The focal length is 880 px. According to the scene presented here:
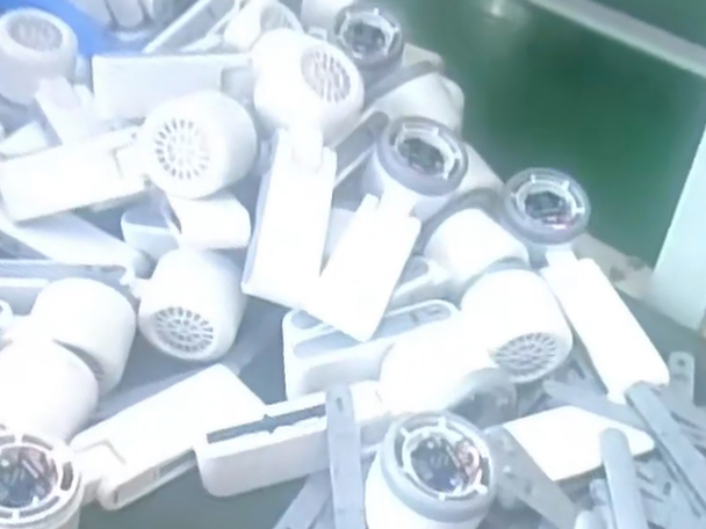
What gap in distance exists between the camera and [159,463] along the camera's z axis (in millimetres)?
446

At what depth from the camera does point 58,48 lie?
24.24 inches

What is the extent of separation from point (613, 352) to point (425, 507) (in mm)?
185

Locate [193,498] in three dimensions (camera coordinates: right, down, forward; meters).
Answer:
(-0.082, 0.120, 0.450)

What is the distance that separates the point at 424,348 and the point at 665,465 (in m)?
0.14

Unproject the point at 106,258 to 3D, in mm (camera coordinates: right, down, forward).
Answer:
(-161, -4, 572)

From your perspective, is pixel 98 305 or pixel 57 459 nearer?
pixel 57 459

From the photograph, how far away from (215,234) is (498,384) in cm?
18.7

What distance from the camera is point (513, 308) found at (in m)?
0.52

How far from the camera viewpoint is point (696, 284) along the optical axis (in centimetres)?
54.7

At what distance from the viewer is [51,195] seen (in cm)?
56.6

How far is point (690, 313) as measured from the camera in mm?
561

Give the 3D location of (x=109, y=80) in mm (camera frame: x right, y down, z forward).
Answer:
(-155, -118, 560)

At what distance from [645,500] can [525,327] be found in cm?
11.5

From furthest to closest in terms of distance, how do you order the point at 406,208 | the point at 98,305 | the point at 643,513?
the point at 406,208
the point at 98,305
the point at 643,513

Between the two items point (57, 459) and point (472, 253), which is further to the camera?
point (472, 253)

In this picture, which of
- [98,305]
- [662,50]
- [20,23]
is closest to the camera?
[98,305]

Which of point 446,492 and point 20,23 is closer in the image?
point 446,492

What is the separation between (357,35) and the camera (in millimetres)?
651

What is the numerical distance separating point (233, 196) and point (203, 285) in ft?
0.19

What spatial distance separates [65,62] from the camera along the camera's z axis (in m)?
0.62

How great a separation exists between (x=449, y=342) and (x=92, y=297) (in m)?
0.20

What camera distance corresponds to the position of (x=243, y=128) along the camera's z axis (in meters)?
0.51
